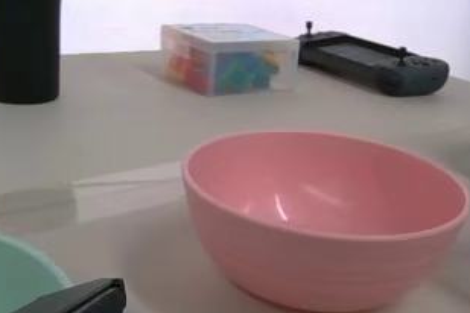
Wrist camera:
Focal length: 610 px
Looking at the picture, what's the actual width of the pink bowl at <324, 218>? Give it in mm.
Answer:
Approximately 115 mm.
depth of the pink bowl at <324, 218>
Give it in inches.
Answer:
Approximately 14 in.
